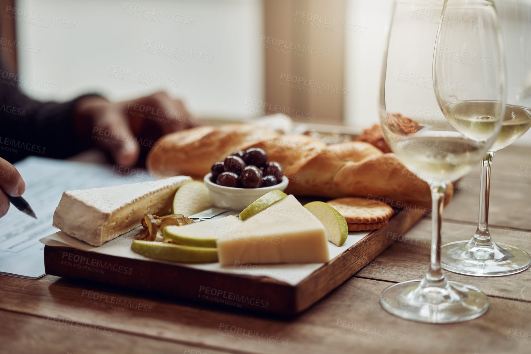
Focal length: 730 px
**If I'm looking through this camera, how far away is the white ceramic bowl at <238, 194>?
[a] 70 centimetres
[b] 147 centimetres
[c] 310 centimetres**
[a] 70 centimetres

**please estimate depth for the green apple slice at <175, 251>
[a] 88 centimetres
[b] 57 centimetres**
[b] 57 centimetres

**how far apart the baguette at <297, 164> and the cheese platter at <238, 220>
[a] 40 centimetres
[b] 18 centimetres
[c] 27 centimetres**
[b] 18 centimetres

**So how much further back is the baguette at <297, 164> than the cheese platter at <238, 220>, then?
[a] 46 centimetres
[b] 10 centimetres
[c] 16 centimetres
[d] 27 centimetres**
[c] 16 centimetres

**Is the white parchment paper at <242, 269> in front of point <170, 195>, as seen from the camera?
[a] No
[b] Yes**
[b] Yes

**Distance of point <426, 84> from the lens?
[a] 52 centimetres
[b] 31 centimetres**
[a] 52 centimetres

